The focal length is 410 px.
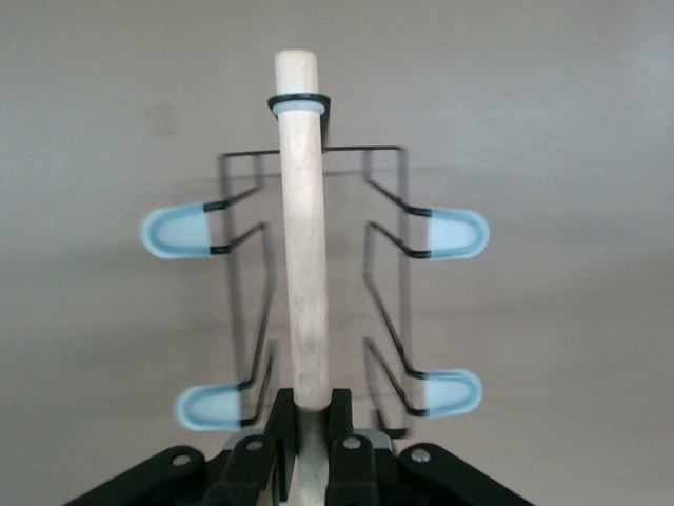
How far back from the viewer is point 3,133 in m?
0.372

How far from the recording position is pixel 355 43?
380 mm

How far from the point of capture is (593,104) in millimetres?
404

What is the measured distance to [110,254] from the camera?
396mm

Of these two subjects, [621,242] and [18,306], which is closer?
[18,306]

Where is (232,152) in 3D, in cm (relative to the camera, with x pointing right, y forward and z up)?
(-10.3, 38.8, 10.0)

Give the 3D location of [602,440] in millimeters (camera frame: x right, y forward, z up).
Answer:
(302, 465, -210)

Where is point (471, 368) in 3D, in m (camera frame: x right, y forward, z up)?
(0.142, 0.440, -0.120)

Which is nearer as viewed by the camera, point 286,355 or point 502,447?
point 286,355

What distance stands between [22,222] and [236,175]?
0.682 feet

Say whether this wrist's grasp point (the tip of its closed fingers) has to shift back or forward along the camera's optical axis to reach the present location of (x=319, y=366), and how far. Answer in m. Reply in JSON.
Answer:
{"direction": "back", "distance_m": 0.027}

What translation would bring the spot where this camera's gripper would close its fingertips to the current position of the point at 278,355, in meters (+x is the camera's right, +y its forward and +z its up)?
(-0.054, 0.260, -0.040)

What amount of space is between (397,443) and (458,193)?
278mm

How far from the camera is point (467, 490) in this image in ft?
0.309

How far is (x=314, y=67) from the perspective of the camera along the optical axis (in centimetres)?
12.7

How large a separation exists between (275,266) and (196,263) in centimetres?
7.8

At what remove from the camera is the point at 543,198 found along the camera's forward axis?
41.6cm

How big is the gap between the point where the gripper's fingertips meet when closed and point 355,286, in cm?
25.7

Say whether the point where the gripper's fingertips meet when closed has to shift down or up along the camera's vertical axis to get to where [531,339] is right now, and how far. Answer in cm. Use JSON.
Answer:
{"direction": "down", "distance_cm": 2.7}

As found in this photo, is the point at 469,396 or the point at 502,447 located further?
the point at 502,447

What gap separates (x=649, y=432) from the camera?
1.532ft

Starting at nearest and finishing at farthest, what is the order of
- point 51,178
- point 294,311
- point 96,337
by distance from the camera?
1. point 294,311
2. point 51,178
3. point 96,337

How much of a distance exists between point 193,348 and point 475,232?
1.126ft

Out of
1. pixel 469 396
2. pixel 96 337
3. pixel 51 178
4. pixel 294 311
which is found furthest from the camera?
pixel 96 337

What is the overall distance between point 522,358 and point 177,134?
423mm

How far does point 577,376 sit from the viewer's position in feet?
1.476

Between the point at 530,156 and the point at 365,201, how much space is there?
0.172 metres
